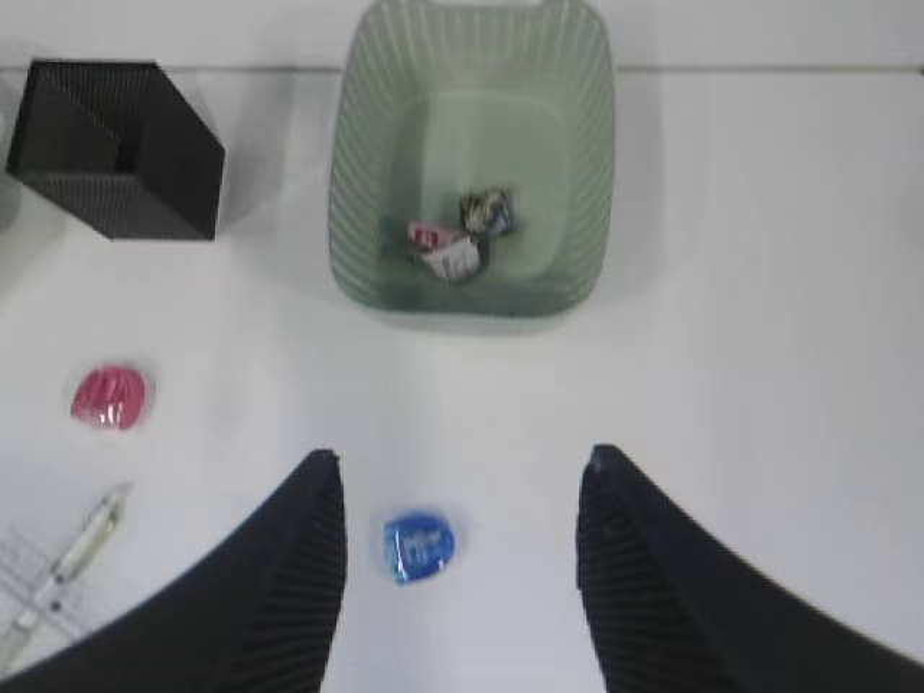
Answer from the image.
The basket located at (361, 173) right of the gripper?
no
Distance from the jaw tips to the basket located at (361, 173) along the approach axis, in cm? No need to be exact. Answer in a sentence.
In the gripper's forward direction, the gap from the tips to the basket located at (361, 173) measures 35 centimeters.
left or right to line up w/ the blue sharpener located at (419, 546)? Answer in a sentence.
Horizontally, the blue sharpener located at (419, 546) is offset from the gripper to the left.
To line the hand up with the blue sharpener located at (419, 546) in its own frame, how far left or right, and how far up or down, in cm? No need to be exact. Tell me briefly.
It's 2 centimeters to the left and 22 centimeters down.
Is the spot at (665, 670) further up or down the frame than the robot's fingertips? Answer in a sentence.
In the frame, the spot at (665, 670) appears further down.
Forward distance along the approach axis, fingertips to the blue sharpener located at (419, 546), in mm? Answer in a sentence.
Moving straight along its axis, the tool tip reaches the level of the blue sharpener located at (419, 546) after 219 millimeters.
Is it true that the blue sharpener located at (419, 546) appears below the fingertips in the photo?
Yes.
